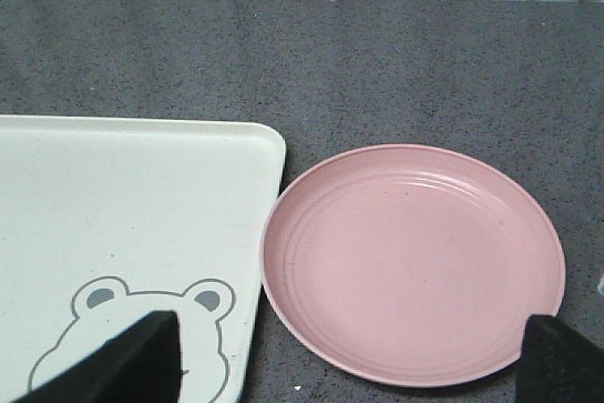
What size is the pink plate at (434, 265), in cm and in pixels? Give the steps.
Real span ~ 19.3 cm
Endpoints: (262, 265), (563, 265)
Span in the image = 563 - 262 = 301 px
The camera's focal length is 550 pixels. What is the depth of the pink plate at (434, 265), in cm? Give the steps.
Depth = focal length * real span / span in the image = 550 * 19.3 / 301 = 35.3 cm
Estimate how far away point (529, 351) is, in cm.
11.7
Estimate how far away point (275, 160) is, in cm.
44.7
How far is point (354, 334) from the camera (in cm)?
34.2
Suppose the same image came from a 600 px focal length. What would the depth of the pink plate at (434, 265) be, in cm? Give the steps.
Depth = focal length * real span / span in the image = 600 * 19.3 / 301 = 38.5 cm
